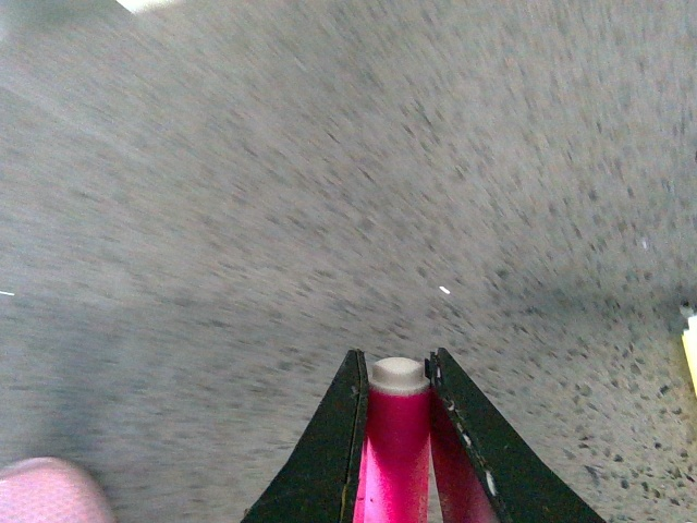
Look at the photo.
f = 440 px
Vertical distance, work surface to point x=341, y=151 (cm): 0
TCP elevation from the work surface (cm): 5
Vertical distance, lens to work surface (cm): 15
